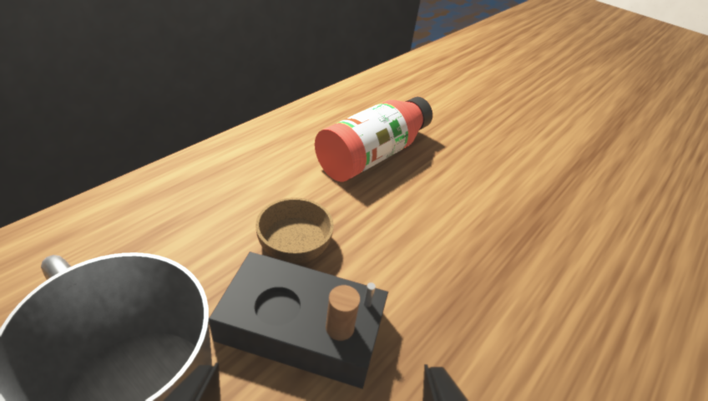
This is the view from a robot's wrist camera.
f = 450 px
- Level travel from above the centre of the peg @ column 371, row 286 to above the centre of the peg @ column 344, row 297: 23 mm
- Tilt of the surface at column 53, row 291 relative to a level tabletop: 87°
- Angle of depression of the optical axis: 42°
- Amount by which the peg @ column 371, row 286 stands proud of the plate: 17 mm
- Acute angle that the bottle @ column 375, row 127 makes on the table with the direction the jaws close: 46°
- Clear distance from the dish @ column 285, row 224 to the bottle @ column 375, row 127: 45 mm
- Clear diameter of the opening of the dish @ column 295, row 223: 48 mm
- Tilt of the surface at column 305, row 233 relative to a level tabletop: 0°
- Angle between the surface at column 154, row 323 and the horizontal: 86°
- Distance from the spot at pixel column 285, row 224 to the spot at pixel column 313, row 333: 103 mm
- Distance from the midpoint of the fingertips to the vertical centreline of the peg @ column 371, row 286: 82 mm
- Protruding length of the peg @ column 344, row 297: 27 mm
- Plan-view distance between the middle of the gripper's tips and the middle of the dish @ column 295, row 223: 143 mm
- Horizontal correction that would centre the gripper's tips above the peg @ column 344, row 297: 62 mm
